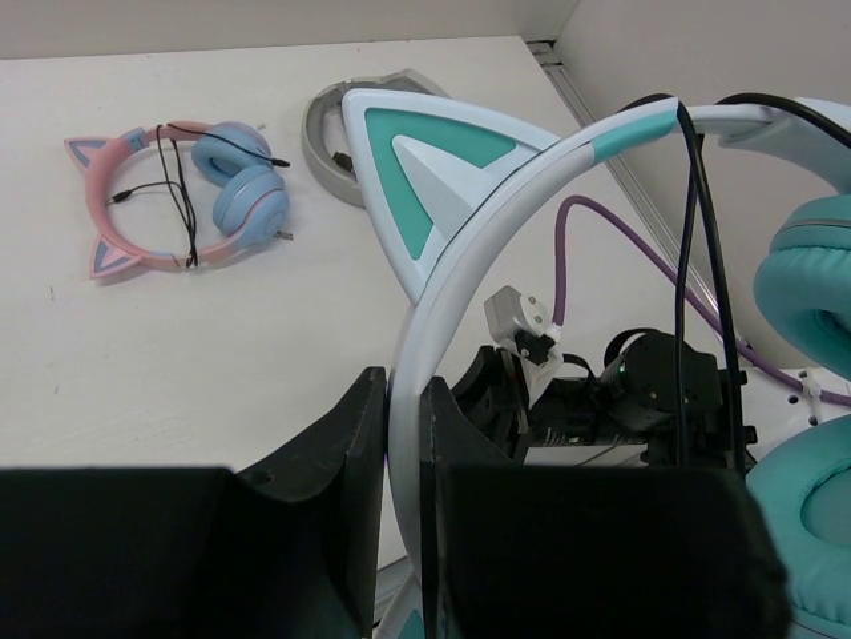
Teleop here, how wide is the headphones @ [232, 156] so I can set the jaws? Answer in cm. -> The width of the headphones @ [232, 156] is 19.9 cm.
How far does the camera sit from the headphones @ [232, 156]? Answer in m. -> Relative to the camera, the headphones @ [232, 156] sits at a depth of 0.565 m.
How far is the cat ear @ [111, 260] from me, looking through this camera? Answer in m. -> Relative to the camera, the cat ear @ [111, 260] sits at a depth of 0.524 m.
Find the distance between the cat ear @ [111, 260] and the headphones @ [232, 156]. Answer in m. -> Measured point to point, the cat ear @ [111, 260] and the headphones @ [232, 156] are 0.165 m apart.
